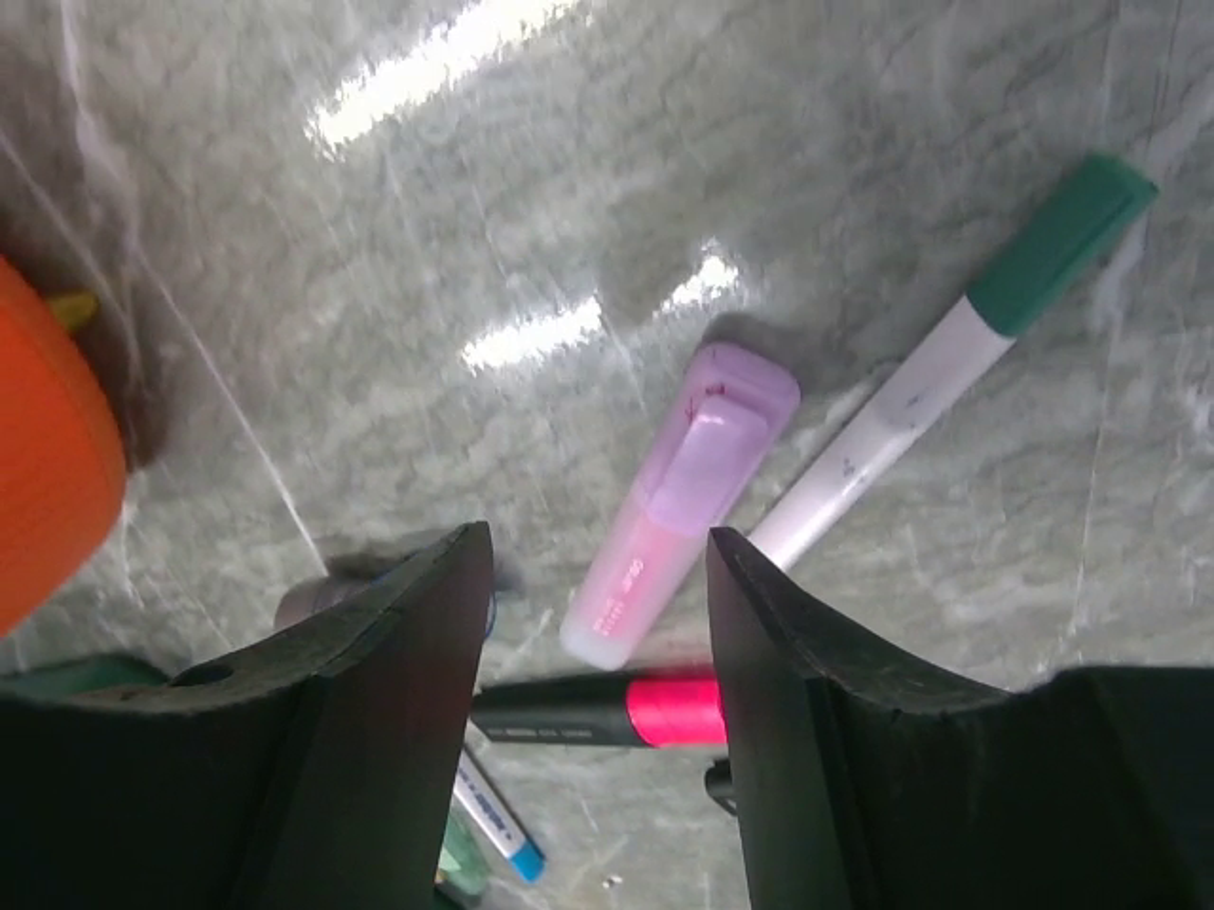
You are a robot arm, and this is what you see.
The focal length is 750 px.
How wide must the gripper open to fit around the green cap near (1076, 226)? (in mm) 11 millimeters
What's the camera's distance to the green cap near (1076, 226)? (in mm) 121 millimeters
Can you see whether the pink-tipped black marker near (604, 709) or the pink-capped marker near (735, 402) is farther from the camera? the pink-tipped black marker
